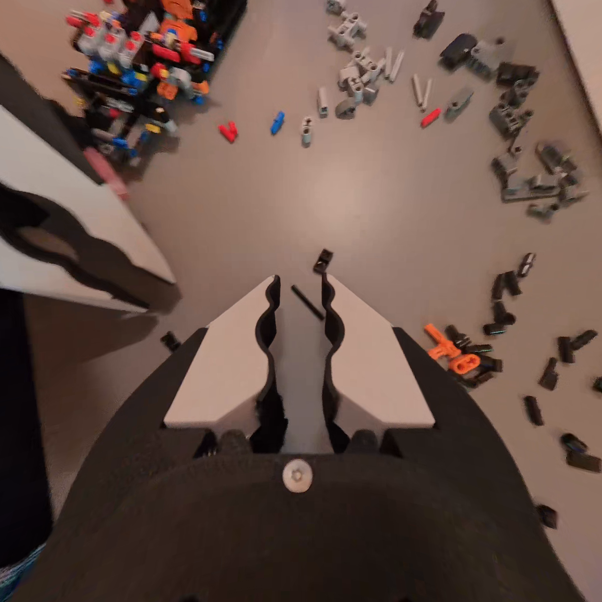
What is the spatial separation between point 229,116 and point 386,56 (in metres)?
0.129

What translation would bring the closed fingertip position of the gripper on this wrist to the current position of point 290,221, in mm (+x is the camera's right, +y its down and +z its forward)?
(-8, -43, 32)

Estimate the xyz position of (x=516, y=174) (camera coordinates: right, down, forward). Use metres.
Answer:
(0.148, -0.087, 0.173)

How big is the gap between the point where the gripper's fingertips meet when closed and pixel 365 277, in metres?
0.049

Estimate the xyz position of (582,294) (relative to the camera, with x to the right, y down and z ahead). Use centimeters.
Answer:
(17.9, -0.4, 16.0)

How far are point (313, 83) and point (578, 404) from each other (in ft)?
0.937

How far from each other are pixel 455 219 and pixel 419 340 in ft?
0.288

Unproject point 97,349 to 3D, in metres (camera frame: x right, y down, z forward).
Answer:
(-0.146, 0.035, 0.181)

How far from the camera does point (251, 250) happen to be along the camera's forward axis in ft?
0.602

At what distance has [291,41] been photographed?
20.7cm

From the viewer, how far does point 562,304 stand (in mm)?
160

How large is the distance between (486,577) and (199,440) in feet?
0.184

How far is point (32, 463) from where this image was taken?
173 mm

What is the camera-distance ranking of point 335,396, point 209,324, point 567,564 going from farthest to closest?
point 567,564 > point 209,324 > point 335,396

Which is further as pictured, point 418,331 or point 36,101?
point 418,331

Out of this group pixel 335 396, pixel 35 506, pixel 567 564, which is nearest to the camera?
pixel 335 396

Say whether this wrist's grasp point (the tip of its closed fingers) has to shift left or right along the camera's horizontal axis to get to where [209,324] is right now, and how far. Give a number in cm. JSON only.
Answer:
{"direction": "left", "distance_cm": 3.4}

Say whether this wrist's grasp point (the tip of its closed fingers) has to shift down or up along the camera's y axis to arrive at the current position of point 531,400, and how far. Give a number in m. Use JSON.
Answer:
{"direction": "down", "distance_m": 0.074}

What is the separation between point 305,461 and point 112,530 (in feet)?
0.113

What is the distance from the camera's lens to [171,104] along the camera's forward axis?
20.7 cm

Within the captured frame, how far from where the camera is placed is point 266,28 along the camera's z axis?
21.1cm

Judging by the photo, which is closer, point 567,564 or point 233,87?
point 567,564

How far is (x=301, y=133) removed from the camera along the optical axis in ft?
0.635

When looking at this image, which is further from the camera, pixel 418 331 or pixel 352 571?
pixel 418 331

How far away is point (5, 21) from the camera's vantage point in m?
0.235

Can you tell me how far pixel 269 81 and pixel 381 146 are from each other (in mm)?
107

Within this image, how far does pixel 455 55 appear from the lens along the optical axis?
184mm
